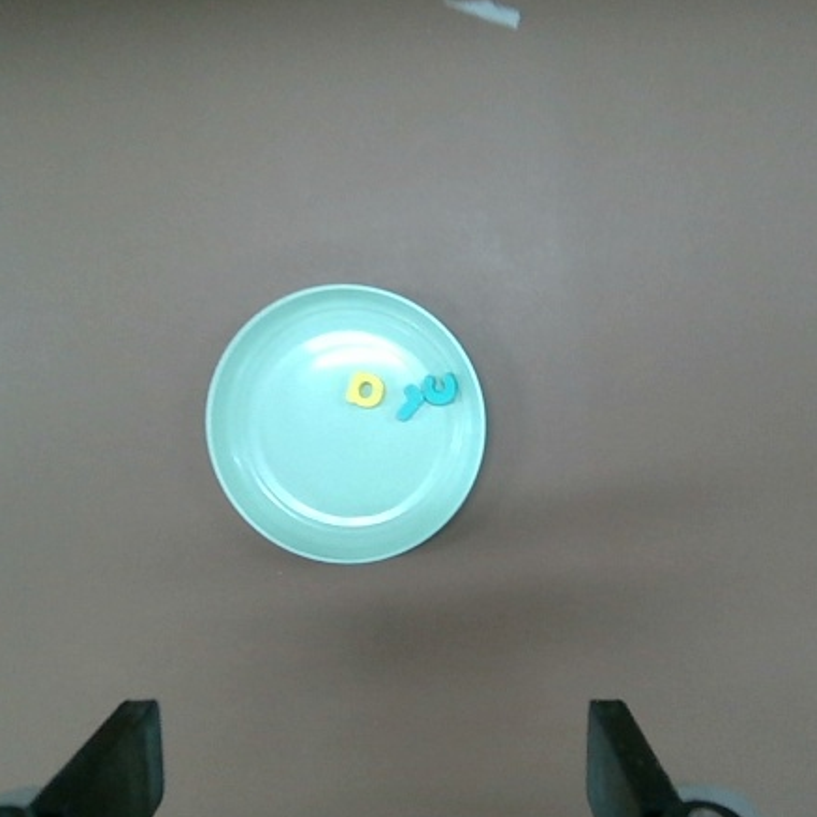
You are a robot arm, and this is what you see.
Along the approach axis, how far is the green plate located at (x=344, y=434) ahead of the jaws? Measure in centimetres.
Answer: 37.1 centimetres.
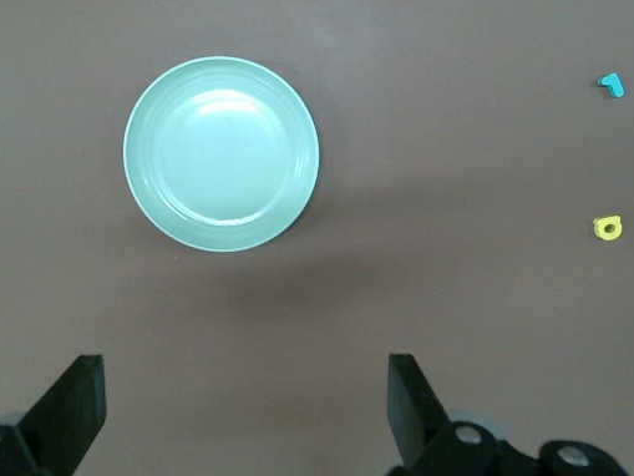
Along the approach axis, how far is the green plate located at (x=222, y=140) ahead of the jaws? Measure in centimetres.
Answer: 34.6 centimetres.
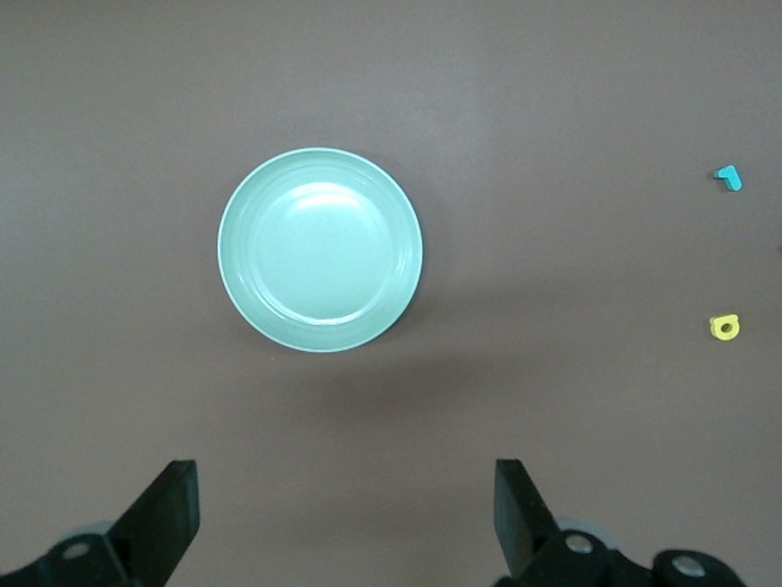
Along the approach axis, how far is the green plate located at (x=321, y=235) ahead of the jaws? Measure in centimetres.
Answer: 34.6 centimetres.
